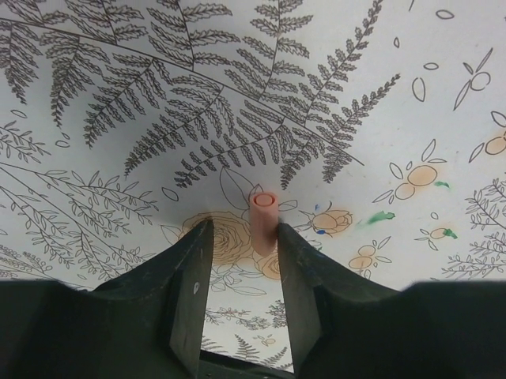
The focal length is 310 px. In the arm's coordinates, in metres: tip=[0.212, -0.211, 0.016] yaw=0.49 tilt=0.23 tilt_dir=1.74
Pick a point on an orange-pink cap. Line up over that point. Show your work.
Orange-pink cap: pixel (263, 217)
Going straight down, the gripper lands at: (243, 226)
Gap right in the picture ≈ 0.008 m
Gap up in the picture ≈ 0.009 m
Picture right, in the arm's axes = (cos(yaw), sin(yaw)) = (cos(0.49), sin(0.49)) = (0.882, 0.471)
Picture up, in the arm's axes = (-sin(yaw), cos(yaw)) = (-0.471, 0.882)
Move = gap right × picture right + gap up × picture up = 0.008 × (0.882, 0.471) + 0.009 × (-0.471, 0.882) = (0.003, 0.012) m
Goal = tip + move = (0.212, -0.211) + (0.003, 0.012) = (0.215, -0.199) m
Length of the move = √(0.003² + 0.012²) = 0.012 m
Lined up to begin with (within 0.02 m)? 0.012 < 0.02, so yes
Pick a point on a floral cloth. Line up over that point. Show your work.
Floral cloth: pixel (379, 95)
Going straight down, the gripper lands at: (243, 226)
Gap right in the picture ≈ 0.049 m
Gap up in the picture ≈ 0.066 m
Picture right, in the arm's axes = (cos(yaw), sin(yaw)) = (cos(0.49), sin(0.49)) = (0.882, 0.471)
Picture up, in the arm's axes = (-sin(yaw), cos(yaw)) = (-0.471, 0.882)
Move = gap right × picture right + gap up × picture up = 0.049 × (0.882, 0.471) + 0.066 × (-0.471, 0.882) = (0.012, 0.081) m
Goal = tip + move = (0.212, -0.211) + (0.012, 0.081) = (0.224, -0.130) m
Length of the move = √(0.012² + 0.081²) = 0.082 m
Lined up to begin with (within 0.02 m)? 0.082 ≥ 0.02, so no
